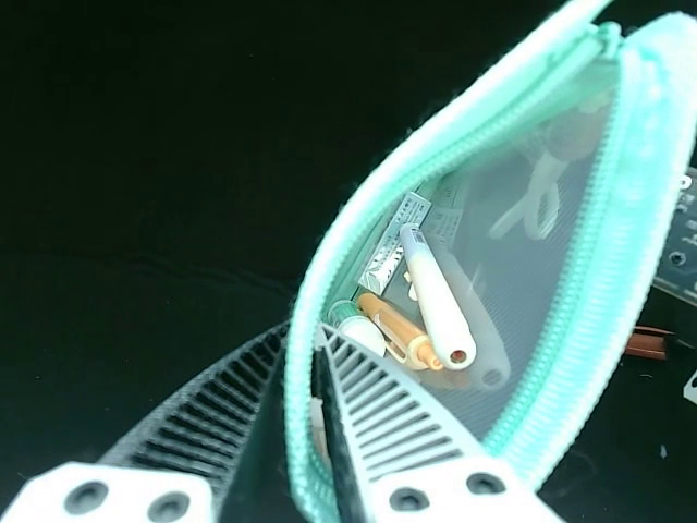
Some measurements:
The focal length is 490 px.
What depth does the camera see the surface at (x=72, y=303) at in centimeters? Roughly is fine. 30
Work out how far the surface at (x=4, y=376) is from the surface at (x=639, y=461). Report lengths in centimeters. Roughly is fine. 37
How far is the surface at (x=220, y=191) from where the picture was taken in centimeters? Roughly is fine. 29
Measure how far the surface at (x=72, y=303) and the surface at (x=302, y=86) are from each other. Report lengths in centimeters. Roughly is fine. 19
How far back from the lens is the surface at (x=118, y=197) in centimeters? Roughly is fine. 30
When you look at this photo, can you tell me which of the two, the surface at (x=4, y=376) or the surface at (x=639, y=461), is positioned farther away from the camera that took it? surface at (x=4, y=376)
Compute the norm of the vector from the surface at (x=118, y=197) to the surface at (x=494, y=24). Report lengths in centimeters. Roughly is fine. 24
